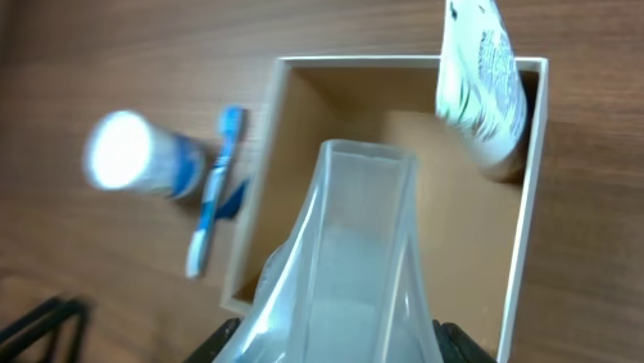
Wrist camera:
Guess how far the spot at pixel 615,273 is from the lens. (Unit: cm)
~27.1cm
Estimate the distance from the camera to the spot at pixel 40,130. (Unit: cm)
~64.1cm
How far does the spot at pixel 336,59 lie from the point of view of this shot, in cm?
~29.2cm
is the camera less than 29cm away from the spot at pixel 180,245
No
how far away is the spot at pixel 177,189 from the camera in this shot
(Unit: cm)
~45.3cm
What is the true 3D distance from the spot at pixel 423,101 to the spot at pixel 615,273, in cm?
~18.5cm
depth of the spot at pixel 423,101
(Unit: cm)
~32.9cm
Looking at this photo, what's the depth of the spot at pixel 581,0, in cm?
~31.5cm
